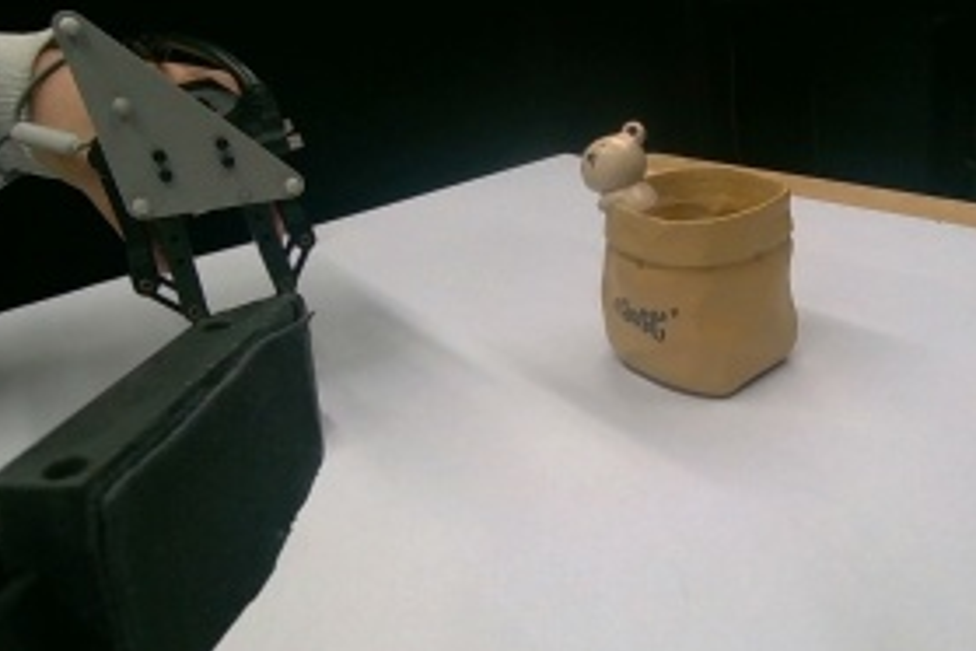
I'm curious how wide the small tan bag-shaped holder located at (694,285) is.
I'd put it at 7.6 centimetres.
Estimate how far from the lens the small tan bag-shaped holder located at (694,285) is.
The depth is 29.2 centimetres.
